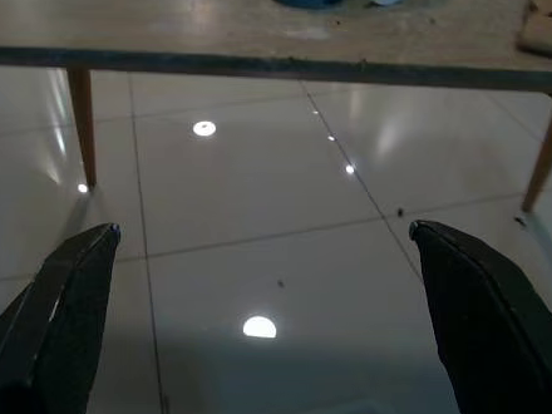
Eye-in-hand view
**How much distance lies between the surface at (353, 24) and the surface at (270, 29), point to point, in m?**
~0.065 meters

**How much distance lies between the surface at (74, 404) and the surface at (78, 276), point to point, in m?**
~0.020 meters

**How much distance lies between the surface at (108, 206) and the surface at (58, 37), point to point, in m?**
~0.868 meters

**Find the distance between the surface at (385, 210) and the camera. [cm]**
~125.7 centimeters

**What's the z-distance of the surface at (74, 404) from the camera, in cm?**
~7.6 centimeters

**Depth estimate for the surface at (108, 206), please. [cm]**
~119.7 centimeters

